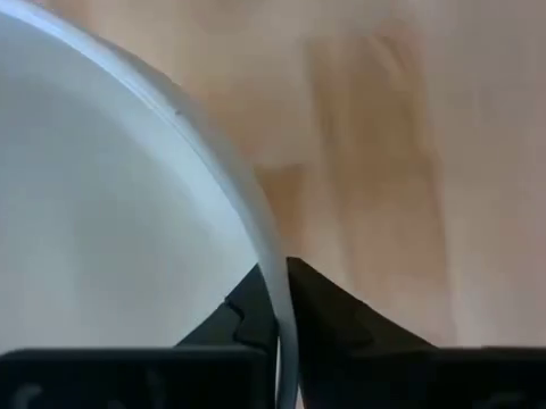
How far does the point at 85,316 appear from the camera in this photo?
0.127 meters

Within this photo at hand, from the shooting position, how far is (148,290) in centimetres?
12.3

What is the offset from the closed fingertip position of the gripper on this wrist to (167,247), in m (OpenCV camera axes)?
(-0.037, -0.006, 0.007)

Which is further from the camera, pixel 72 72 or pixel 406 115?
pixel 406 115

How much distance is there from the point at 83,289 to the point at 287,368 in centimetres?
8.7

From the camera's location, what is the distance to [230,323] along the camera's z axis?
0.065 meters

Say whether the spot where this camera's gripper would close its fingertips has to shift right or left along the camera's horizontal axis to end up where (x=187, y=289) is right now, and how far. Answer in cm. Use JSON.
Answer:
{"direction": "left", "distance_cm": 3.1}

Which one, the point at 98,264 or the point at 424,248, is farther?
the point at 424,248

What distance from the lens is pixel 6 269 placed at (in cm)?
12.4

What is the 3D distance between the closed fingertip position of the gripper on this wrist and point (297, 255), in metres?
0.073

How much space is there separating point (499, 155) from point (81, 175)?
157mm

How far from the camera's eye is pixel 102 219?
118 mm

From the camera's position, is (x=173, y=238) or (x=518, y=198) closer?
(x=173, y=238)

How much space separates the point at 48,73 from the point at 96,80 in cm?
1.4

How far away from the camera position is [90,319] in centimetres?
12.7

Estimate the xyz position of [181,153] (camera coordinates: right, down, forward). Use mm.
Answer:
(-26, -14, 103)

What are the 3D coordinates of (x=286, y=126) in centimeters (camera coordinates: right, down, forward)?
(0.5, -3.5, 16.5)

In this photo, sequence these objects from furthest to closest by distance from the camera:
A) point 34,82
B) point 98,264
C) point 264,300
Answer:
point 98,264, point 34,82, point 264,300

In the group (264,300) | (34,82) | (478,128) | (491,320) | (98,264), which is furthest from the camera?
(491,320)

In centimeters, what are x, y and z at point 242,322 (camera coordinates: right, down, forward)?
(-0.6, 2.1, 6.6)

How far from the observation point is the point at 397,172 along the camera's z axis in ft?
0.532

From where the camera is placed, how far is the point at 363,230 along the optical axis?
0.172m

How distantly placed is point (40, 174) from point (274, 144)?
0.095 meters

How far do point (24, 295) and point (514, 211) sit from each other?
0.639 feet

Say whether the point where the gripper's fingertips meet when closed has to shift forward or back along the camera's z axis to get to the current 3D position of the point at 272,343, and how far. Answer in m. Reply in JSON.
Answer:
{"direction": "back", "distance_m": 0.049}

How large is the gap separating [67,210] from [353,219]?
11.8 centimetres

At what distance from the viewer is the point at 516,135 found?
0.493 ft
